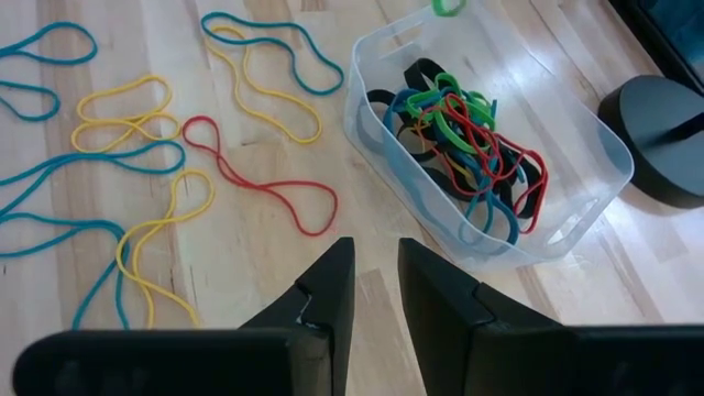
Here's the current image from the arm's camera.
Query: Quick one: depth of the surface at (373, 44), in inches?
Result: ~10.6 inches
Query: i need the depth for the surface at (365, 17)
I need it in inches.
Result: ~14.8 inches
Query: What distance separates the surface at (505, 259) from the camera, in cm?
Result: ~24.7 centimeters
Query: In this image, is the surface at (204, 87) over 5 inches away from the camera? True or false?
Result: True
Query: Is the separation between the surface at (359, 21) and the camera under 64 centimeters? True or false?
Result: True
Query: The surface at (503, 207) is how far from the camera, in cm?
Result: ~28.0 centimeters
